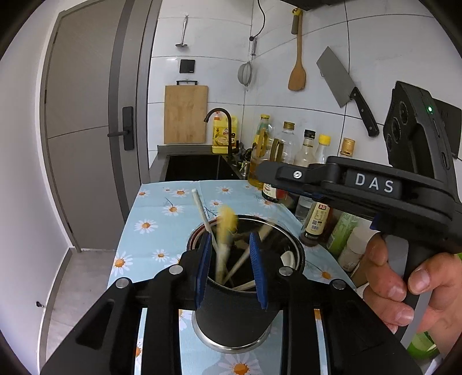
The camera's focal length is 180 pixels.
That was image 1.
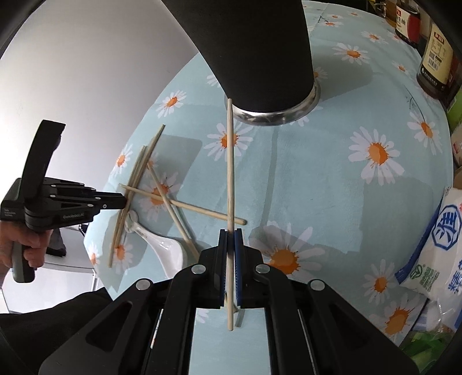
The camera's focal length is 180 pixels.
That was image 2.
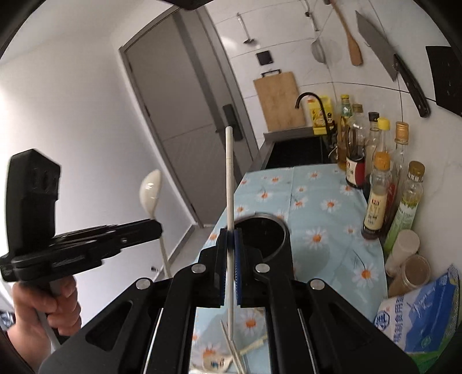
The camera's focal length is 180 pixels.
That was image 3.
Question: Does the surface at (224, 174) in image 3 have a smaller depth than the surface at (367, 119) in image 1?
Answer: no

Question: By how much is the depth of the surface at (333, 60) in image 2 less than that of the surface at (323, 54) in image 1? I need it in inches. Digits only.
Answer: 7

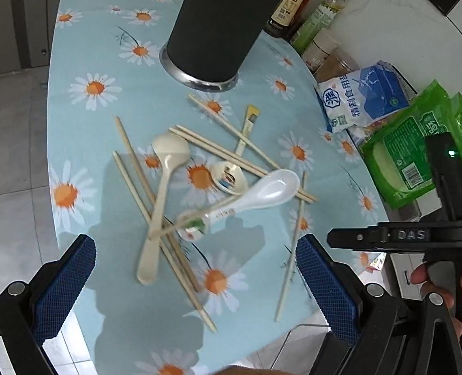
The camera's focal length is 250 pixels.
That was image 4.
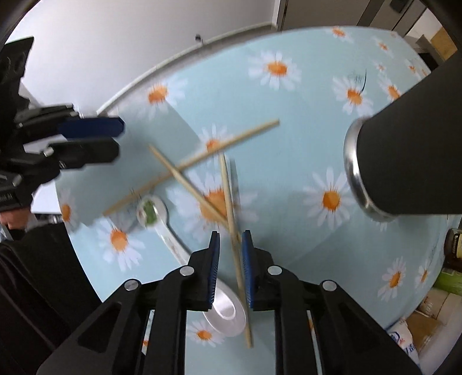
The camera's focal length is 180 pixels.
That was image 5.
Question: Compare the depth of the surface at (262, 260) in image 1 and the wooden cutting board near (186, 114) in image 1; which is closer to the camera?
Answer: surface at (262, 260) in image 1

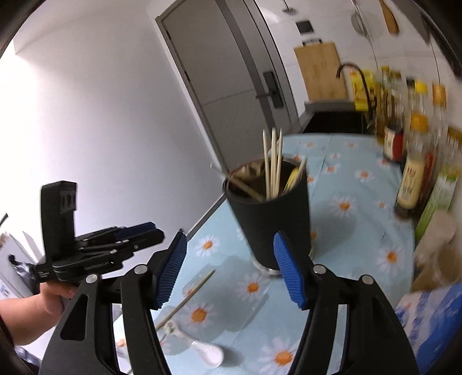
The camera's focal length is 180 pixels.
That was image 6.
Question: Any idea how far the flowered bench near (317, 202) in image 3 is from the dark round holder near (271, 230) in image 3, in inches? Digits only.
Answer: 11

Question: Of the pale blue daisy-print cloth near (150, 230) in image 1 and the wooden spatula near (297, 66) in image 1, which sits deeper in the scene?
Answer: wooden spatula

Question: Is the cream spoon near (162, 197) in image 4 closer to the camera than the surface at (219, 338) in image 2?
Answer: no

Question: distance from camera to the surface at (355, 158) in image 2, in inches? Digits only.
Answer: 5

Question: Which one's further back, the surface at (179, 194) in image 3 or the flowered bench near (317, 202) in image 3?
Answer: surface at (179, 194) in image 3

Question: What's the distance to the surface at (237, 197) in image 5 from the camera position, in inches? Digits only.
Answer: 6

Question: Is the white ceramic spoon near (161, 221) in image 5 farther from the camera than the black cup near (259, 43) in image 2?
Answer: yes

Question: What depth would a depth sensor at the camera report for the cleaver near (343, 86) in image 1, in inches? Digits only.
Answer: 13

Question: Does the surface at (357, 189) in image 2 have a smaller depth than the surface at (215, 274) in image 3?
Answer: no

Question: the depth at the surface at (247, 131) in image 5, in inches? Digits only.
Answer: 6

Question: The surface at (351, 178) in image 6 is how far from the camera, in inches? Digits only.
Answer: 14

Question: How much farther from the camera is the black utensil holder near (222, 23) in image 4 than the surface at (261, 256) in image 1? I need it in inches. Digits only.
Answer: 5

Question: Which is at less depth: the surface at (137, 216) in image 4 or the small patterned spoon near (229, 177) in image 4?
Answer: surface at (137, 216) in image 4

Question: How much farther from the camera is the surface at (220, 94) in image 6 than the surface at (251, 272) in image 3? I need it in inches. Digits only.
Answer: 49

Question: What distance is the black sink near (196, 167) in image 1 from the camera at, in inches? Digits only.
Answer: 41

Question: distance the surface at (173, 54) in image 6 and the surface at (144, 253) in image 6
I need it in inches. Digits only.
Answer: 71

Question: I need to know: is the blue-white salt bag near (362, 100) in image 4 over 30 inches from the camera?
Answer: no

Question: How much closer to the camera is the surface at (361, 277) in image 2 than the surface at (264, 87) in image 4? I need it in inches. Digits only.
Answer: 11

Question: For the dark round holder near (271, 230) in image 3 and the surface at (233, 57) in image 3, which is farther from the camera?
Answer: surface at (233, 57) in image 3

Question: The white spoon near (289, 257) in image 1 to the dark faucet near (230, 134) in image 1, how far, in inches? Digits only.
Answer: 35

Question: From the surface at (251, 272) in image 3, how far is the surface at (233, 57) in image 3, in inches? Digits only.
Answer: 48

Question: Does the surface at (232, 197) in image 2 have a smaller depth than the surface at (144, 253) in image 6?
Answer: yes

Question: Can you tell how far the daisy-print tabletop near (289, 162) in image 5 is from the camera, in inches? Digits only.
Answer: 6

